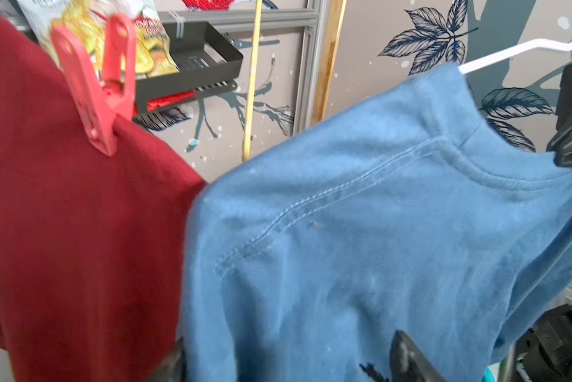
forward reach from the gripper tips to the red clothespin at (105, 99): 5 cm.
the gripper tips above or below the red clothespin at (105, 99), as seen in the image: Below.
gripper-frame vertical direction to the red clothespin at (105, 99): Up.
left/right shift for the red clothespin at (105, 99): Left 7 cm.
